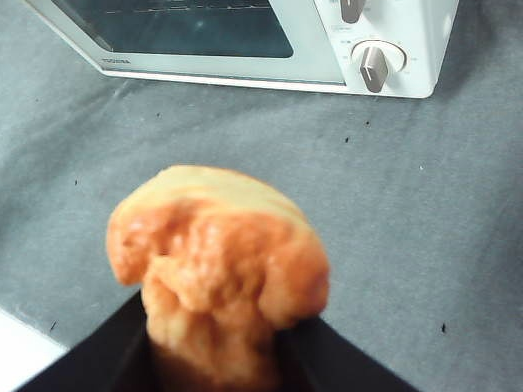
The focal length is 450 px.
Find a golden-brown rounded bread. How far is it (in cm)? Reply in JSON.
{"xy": [218, 260], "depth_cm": 7.8}
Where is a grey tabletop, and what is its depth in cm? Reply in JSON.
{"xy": [443, 226], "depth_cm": 32.5}
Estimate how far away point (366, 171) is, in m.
0.37
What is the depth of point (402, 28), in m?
0.28
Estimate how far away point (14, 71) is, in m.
0.68
